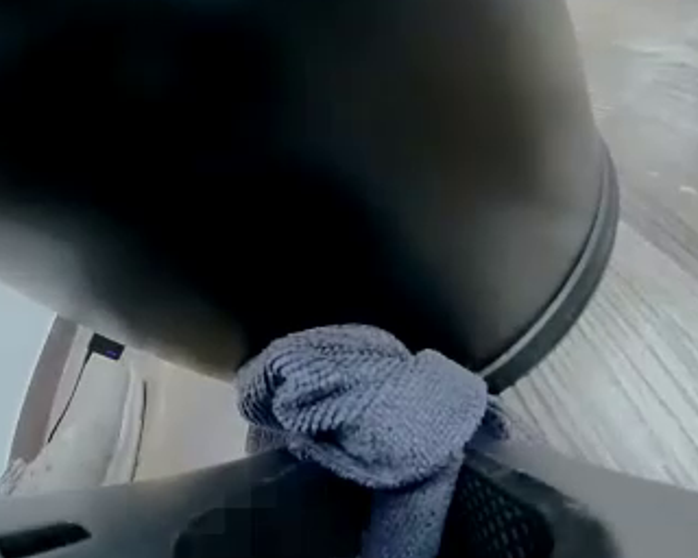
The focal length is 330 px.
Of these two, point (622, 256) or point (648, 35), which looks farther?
point (648, 35)

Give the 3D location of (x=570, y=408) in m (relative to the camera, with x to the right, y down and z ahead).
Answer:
(0.068, 0.042, 0.085)

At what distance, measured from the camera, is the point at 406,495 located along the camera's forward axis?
78 mm

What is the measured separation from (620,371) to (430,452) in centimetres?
6.4

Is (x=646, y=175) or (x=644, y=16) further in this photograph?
(x=644, y=16)

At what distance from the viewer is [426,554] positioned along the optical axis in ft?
0.255

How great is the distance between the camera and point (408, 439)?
0.075 metres

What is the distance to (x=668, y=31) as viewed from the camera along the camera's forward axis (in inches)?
4.32

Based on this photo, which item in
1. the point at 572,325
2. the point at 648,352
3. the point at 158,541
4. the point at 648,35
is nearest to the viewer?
the point at 158,541

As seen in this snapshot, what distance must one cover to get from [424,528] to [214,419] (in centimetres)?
18.4

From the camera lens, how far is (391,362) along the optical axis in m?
0.083

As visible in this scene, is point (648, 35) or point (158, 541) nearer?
point (158, 541)

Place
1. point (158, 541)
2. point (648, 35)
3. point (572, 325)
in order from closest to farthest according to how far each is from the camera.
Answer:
point (158, 541) < point (572, 325) < point (648, 35)

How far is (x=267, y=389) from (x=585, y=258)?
107 mm

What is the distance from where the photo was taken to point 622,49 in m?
0.128

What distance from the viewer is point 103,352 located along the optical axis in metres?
0.433

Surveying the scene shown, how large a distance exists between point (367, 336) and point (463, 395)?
30 millimetres

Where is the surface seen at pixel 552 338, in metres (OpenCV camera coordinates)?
(0.068, 0.021, 0.097)

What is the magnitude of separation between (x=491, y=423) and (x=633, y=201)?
0.100 meters

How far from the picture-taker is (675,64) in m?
0.101

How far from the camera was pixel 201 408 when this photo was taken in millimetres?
237

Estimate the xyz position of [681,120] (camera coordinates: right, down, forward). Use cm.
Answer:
(14.2, -7.0, 9.1)
